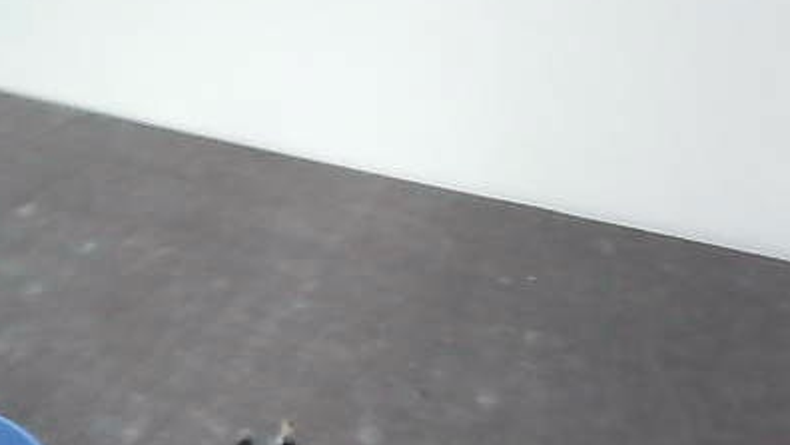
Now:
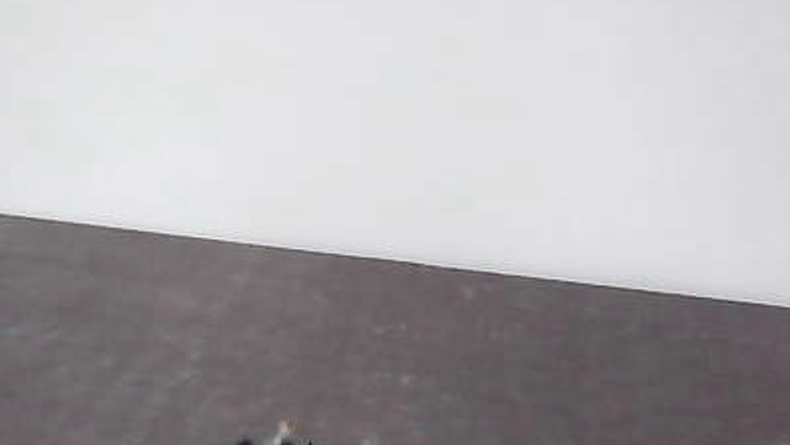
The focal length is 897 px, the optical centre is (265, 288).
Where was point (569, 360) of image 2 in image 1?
[713, 333]
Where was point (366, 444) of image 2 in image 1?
[482, 400]
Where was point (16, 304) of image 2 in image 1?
[133, 214]
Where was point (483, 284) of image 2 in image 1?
[623, 239]
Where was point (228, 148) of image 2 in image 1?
[362, 69]
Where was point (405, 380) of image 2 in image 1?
[530, 336]
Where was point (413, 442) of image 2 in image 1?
[535, 404]
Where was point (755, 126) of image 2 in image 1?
out of view
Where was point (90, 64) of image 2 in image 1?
out of view
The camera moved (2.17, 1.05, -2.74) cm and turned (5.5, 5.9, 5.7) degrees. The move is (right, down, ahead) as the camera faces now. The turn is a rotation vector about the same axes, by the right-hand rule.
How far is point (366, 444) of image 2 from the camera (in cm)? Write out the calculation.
Match in image 1: (482, 400)
Lens distortion: small
With the camera's turn undone = (482, 400) rotated by (-5.5, -5.9, -5.7) degrees = (403, 468)
Parallax in x = 403 − 366 = 37 px
Pixels from centre = 403 − 265 = 138 px
Depth = (focal length × move right − pixels from centre × move ahead) / parallax = (897 × 2.17 − 138 × (-2.74)) / 37 = (1946.49 − (-378.12)) / 37 = 2324.61 / 37 = 62.8 cm
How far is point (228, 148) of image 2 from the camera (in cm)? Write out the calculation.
Match in image 1: (362, 69)
Lens distortion: small
With the camera's turn undone = (362, 69) rotated by (-5.5, -5.9, -5.7) degrees = (251, 155)
Parallax in x = 251 − 228 = 23 px
Pixels from centre = 251 − 265 = -14 px
Depth = (focal length × move right − pixels from centre × move ahead) / parallax = (897 × 2.17 − (-14) × (-2.74)) / 23 = (1946.49 − 38.36) / 23 = 1908.13 / 23 = 83.0 cm
